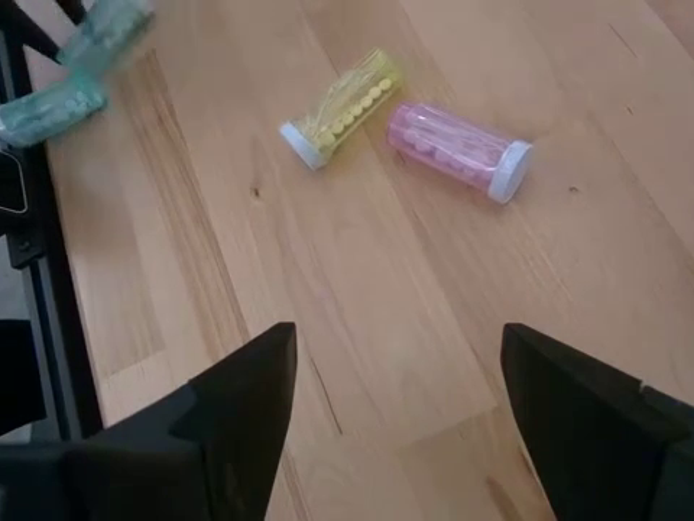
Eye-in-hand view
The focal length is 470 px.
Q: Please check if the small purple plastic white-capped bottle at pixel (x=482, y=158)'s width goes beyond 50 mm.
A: Nope.
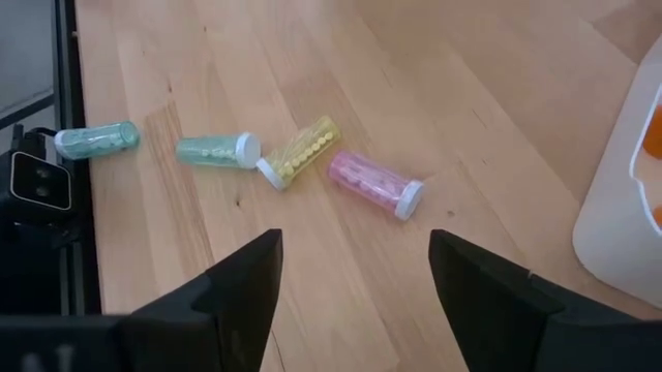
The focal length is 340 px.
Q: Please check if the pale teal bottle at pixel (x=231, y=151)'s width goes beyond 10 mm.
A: Yep.
